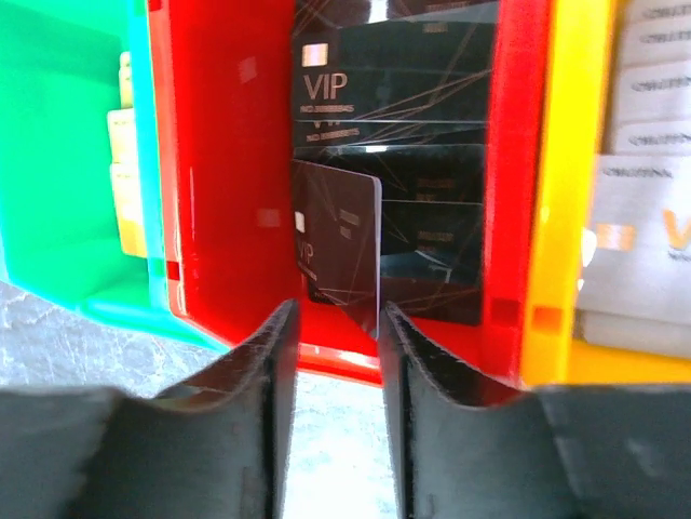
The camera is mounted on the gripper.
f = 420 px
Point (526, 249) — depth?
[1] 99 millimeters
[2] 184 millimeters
[1] 99 millimeters
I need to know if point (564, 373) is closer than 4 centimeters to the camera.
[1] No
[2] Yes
[1] No
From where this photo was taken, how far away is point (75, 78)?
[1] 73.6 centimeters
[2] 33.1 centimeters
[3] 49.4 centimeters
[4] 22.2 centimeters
[4] 22.2 centimeters
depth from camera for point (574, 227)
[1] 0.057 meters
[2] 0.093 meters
[2] 0.093 meters
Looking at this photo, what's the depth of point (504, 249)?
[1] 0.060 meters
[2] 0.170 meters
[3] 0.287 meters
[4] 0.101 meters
[4] 0.101 meters
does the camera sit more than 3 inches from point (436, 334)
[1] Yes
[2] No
[1] Yes
